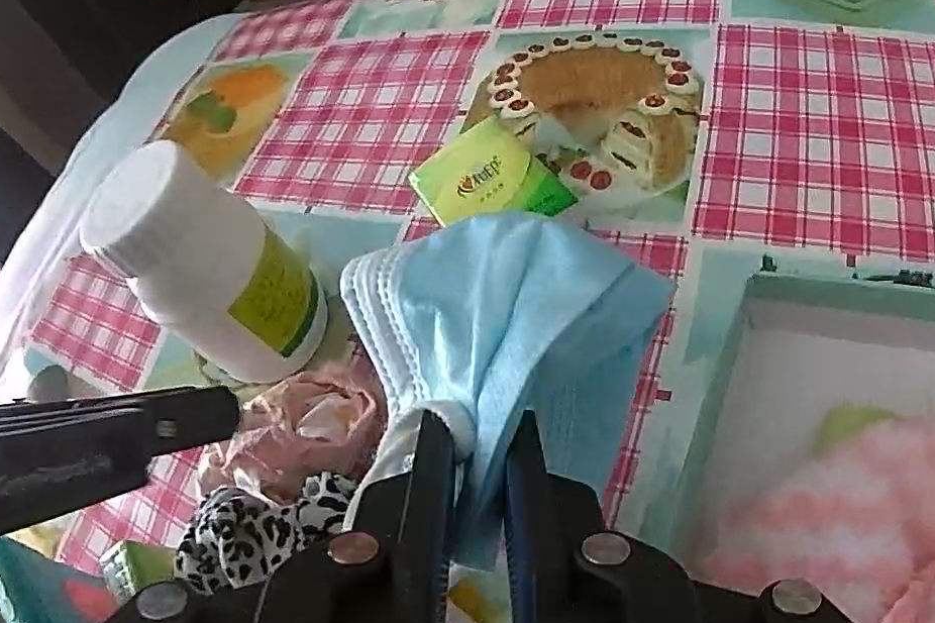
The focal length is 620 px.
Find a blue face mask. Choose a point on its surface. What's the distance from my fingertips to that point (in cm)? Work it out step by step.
Where the fingertips would meet: pixel (474, 435), depth ≈ 12.9 cm
Blue face mask: pixel (489, 320), depth ≈ 11.8 cm
Ahead = object depth − fingertip depth = 11.8 − 12.9 = -1.1 cm
Right of the fingertips ≈ 0.3 cm
Down from the fingertips ≈ -2.6 cm
Straight-line distance = √(ahead² + right² + down²) = √((-1.1)² + 0.3² + (-2.6)²) = 2.8 cm
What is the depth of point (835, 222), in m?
0.195
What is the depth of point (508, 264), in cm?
12.6
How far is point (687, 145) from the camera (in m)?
0.237
